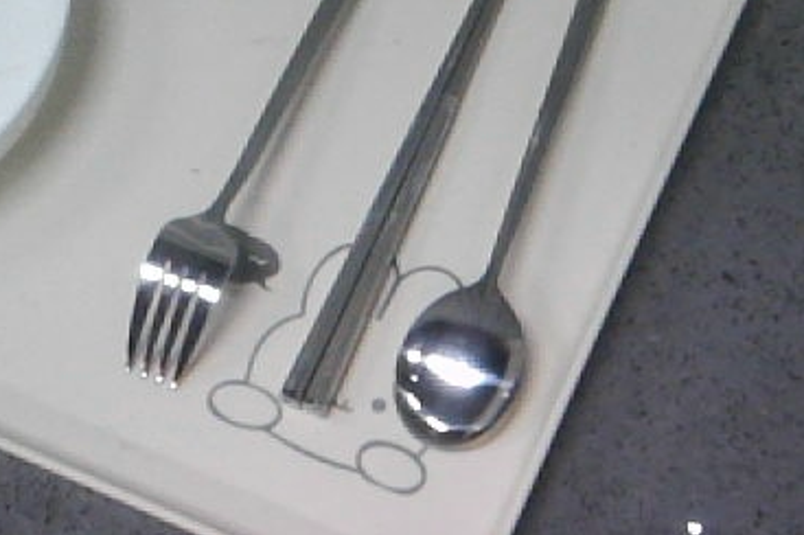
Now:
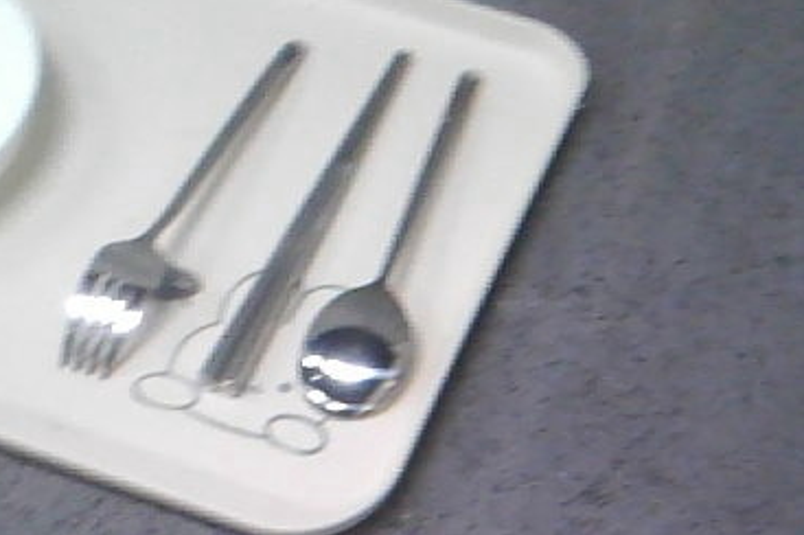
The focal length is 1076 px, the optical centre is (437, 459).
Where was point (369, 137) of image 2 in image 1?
[485, 50]
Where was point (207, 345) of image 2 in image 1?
[289, 351]
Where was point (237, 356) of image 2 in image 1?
[324, 366]
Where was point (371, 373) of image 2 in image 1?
[478, 395]
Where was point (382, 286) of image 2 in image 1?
[492, 281]
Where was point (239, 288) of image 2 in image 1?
[324, 267]
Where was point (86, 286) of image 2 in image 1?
[151, 277]
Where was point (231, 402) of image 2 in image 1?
[317, 423]
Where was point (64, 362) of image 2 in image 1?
[130, 364]
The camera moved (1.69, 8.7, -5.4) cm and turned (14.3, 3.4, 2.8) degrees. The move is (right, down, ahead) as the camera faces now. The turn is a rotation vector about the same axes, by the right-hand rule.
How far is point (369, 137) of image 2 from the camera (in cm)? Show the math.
In image 1: (485, 50)
Lens distortion: small
Without the rotation = (485, 50) rotated by (-14.3, -3.4, -2.8) degrees = (407, 336)
Parallax in y = 336 - 137 = 199 px
Pixels from centre = 336 - 459 = -123 px
Depth = (focal length * move down - pixels from centre * move ahead) / parallax = (1076 * 8.7 - (-123) * (-5.4)) / 199 = (9361.2 - 664.2) / 199 = 8697 / 199 = 43.7 cm
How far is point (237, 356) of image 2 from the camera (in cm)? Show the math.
In image 1: (324, 366)
Lens distortion: small
Without the rotation = (324, 366) rotated by (-14.3, -3.4, -2.8) degrees = (259, 644)
Parallax in y = 644 - 356 = 288 px
Pixels from centre = 644 - 459 = 185 px
Depth = (focal length * move down - pixels from centre * move ahead) / parallax = (1076 * 8.7 - 185 * (-5.4)) / 288 = (9361.2 - (-999)) / 288 = 10360.2 / 288 = 36.0 cm
